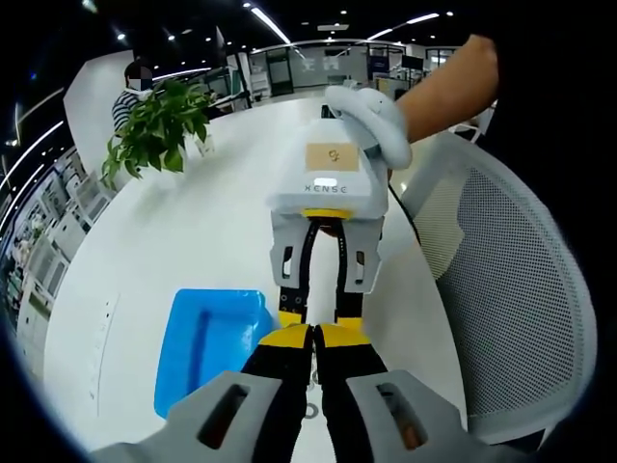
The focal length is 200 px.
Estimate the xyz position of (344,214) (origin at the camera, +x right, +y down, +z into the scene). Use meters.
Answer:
(0.016, -0.009, 0.101)

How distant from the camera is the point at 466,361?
165 millimetres

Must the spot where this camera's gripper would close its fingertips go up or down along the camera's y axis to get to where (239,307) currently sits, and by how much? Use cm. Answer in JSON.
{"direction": "down", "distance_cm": 3.0}

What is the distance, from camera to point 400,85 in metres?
3.799

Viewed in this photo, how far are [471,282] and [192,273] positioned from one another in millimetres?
424

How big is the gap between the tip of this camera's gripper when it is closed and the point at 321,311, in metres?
0.125

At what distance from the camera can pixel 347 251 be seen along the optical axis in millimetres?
156

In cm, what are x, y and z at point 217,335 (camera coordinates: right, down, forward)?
(-12.2, 13.1, 21.6)

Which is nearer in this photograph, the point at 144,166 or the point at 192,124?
the point at 144,166

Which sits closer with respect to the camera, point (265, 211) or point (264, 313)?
point (264, 313)

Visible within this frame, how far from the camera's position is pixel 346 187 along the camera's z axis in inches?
3.53

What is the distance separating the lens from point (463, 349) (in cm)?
17.9

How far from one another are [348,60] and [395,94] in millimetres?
1697

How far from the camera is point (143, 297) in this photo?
26.1cm

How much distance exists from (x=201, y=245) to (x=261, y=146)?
1.474 ft

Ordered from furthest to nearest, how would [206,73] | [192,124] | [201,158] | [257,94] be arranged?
[257,94]
[206,73]
[201,158]
[192,124]

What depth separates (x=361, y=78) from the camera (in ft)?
14.724

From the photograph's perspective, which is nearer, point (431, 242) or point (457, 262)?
point (457, 262)

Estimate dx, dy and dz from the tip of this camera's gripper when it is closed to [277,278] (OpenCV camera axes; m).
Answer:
(-0.033, -0.021, 0.048)

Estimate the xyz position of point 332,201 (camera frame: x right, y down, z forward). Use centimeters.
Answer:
(0.9, -1.4, 9.3)

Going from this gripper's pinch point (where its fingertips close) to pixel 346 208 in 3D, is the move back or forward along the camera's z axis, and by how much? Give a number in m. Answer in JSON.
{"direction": "back", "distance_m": 0.020}

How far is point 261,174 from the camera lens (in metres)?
0.493

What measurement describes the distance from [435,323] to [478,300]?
69 millimetres

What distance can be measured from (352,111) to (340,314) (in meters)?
0.146

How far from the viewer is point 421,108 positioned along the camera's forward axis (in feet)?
0.531

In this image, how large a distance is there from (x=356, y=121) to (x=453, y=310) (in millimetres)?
275

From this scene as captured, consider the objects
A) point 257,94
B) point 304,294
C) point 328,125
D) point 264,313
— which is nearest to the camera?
point 328,125
